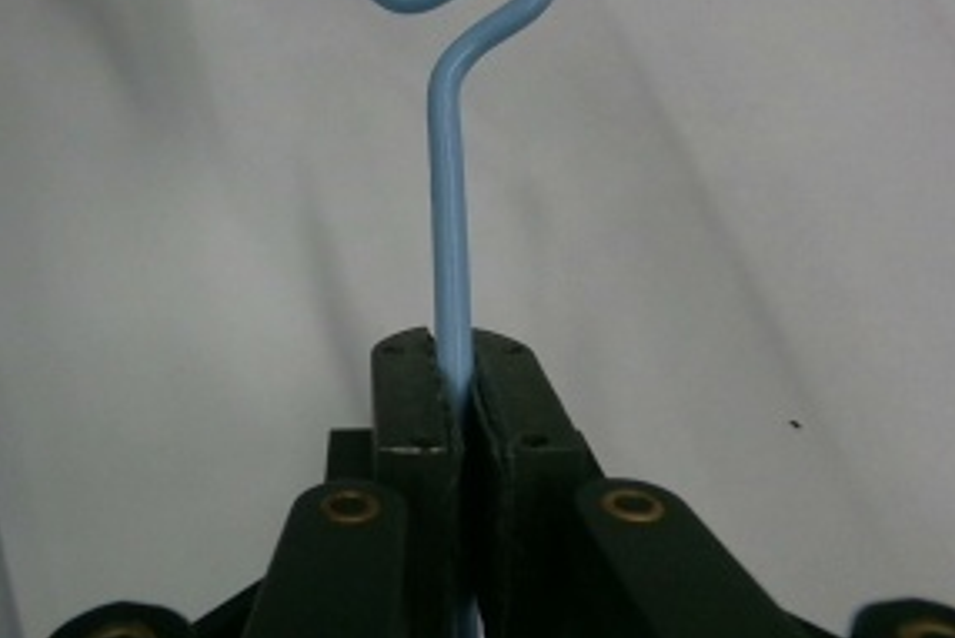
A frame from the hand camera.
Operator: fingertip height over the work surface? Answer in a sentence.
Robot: The drop is 1.8 centimetres.
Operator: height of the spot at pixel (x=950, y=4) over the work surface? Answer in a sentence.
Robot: Its height is 0.0 centimetres.
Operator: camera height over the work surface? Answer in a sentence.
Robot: It's 12.4 centimetres up.
